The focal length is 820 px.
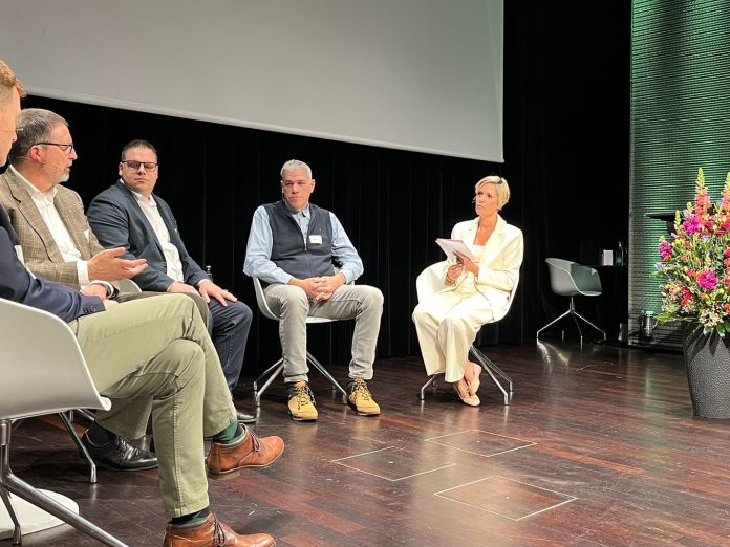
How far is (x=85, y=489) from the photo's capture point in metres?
2.85

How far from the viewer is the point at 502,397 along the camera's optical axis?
4.70 meters

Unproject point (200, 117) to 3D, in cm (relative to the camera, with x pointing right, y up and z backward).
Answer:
(-96, 92, -481)

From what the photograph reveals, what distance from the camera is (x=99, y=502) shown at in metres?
2.72

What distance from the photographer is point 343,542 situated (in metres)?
2.36

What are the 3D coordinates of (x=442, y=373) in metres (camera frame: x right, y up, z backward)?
(0.50, -0.65, -5.39)

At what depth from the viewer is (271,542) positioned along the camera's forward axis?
2.27 m

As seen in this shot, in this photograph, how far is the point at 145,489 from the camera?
9.40 ft

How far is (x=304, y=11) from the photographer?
5.29 metres

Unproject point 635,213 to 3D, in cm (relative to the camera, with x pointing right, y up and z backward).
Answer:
(250, 56, -762)

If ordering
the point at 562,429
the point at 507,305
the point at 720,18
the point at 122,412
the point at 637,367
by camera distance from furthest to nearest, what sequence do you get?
the point at 720,18 > the point at 637,367 > the point at 507,305 > the point at 562,429 > the point at 122,412

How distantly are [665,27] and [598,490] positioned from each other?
572cm

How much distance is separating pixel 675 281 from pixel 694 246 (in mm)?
208

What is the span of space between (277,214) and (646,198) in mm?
4309

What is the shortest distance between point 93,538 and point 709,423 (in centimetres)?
296

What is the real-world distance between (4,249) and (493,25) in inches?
221

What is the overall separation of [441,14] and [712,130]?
263 centimetres

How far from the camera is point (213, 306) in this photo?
384 cm

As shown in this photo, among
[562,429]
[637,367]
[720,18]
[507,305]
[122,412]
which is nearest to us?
[122,412]

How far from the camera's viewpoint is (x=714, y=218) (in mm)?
3951

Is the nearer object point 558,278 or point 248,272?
point 248,272

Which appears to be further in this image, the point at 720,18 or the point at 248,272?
the point at 720,18

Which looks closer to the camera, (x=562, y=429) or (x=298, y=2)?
(x=562, y=429)
